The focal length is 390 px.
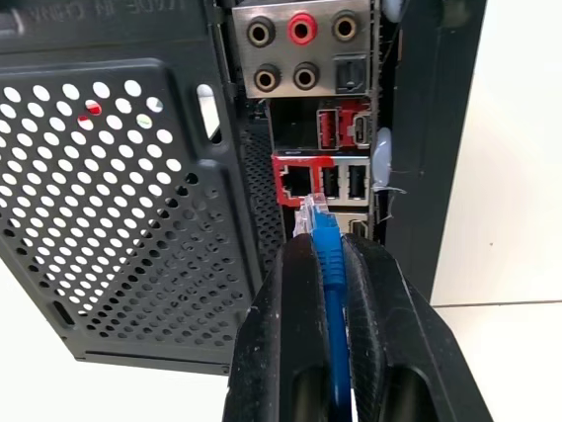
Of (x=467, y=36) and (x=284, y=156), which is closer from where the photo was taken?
(x=467, y=36)

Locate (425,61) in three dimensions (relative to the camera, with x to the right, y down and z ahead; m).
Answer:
(0.039, -0.040, 0.104)

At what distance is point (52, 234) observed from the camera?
0.526 feet

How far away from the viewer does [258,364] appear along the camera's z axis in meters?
0.060

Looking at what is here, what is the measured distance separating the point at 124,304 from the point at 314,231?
119 millimetres

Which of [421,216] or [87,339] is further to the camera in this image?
[87,339]

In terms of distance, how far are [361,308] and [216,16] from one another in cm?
8.3

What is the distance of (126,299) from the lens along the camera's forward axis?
17.8 cm

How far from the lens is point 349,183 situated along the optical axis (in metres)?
0.134

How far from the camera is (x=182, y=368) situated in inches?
7.97

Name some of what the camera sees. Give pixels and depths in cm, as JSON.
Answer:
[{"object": "ethernet port", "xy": [296, 181], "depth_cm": 13.6}]

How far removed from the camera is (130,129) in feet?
0.410

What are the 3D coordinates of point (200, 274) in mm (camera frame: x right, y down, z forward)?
(-33, 26, 161)

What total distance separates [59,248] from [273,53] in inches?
4.84

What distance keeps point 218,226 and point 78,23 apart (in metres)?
0.076

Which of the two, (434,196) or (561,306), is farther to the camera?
(561,306)

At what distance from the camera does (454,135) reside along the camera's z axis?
0.116 m

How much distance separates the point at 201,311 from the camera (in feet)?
0.574
